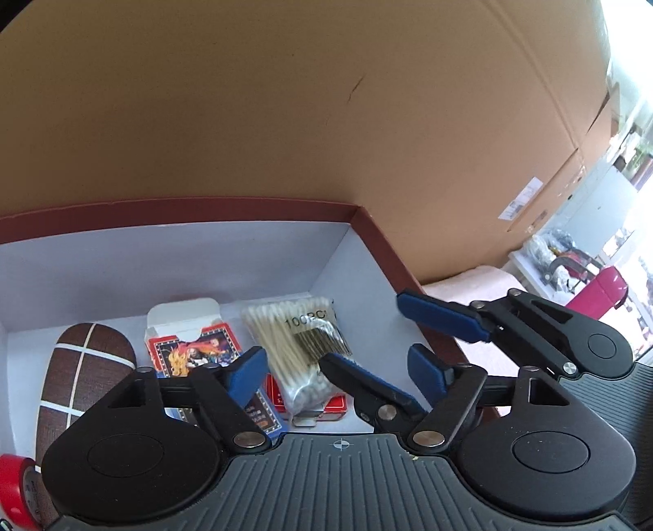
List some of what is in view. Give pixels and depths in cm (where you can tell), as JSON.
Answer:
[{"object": "pink seat", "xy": [603, 294]}, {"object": "big brown cardboard box", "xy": [306, 122], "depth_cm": 14.6}]

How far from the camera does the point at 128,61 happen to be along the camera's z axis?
0.243 ft

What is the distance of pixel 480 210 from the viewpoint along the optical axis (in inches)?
13.57

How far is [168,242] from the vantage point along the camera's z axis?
0.150 meters

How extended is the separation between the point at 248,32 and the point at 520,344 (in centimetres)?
19.3

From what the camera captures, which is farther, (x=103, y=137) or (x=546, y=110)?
(x=546, y=110)

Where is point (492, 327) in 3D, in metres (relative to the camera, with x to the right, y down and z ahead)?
(0.082, 0.027, 0.146)

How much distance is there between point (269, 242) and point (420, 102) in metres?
0.135

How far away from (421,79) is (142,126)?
0.155 meters

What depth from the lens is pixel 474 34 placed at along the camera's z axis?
132 mm

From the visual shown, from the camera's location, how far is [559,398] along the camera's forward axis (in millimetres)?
67

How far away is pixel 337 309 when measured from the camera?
0.762 ft

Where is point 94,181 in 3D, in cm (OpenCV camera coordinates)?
(-11.5, -4.5, 10.4)

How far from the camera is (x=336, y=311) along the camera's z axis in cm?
23.4

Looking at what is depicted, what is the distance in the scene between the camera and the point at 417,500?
4.2 centimetres

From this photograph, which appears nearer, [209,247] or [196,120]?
[196,120]

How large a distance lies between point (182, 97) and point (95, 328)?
5.56 inches

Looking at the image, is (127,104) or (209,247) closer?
(127,104)
